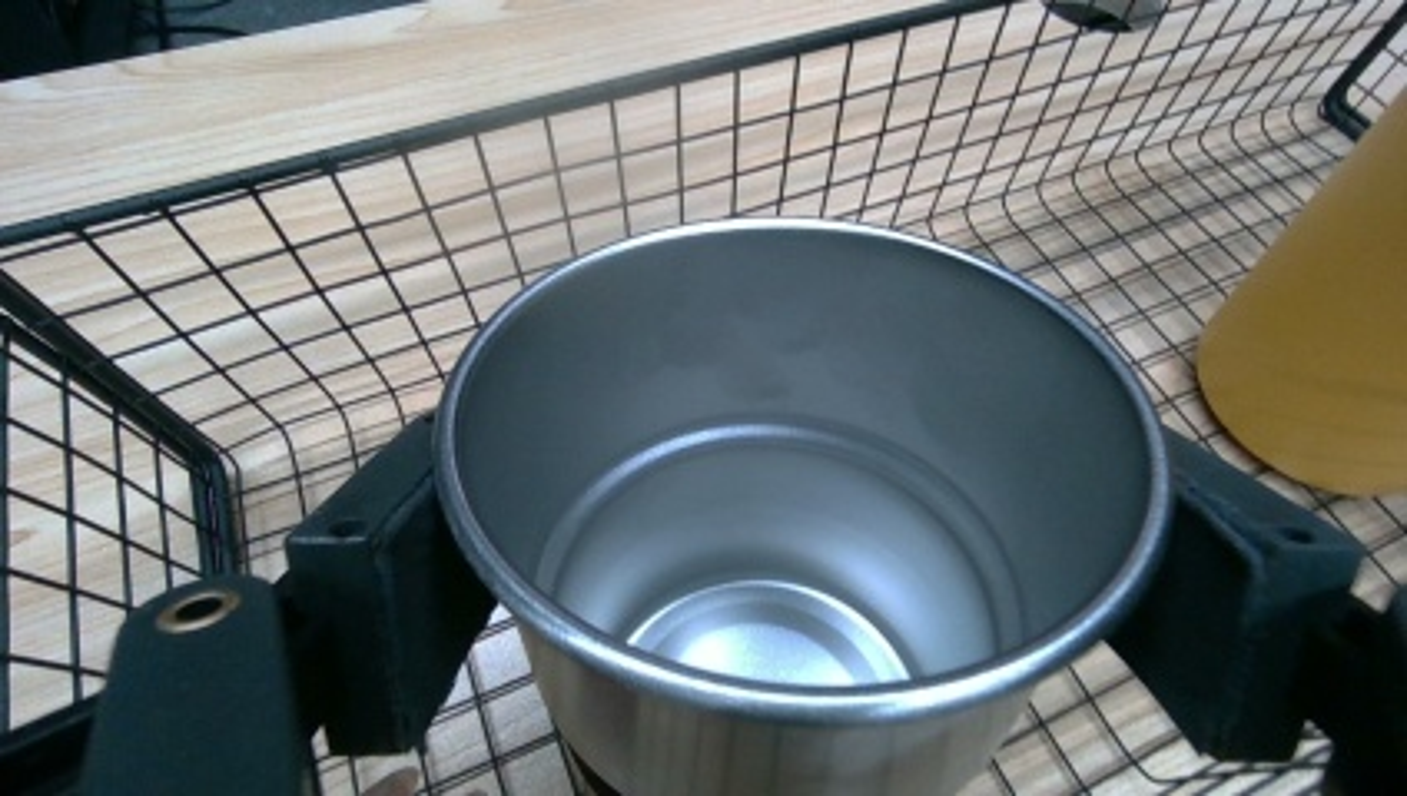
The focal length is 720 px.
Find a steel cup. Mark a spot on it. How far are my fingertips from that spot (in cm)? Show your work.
Where the fingertips would meet: at (765, 446), depth ≈ 11.4 cm
Steel cup: at (798, 499), depth ≈ 12.4 cm
Forward = object depth - fingertip depth = 12.4 - 11.4 = 1.0 cm
Right of the fingertips ≈ 0.7 cm
Down from the fingertips ≈ 1.0 cm
Distance = √(forward² + right² + down²) = √(1.0² + 0.7² + 1.0²) = 1.6 cm
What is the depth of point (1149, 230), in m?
0.218
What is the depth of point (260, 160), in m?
0.226
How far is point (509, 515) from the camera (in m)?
0.086
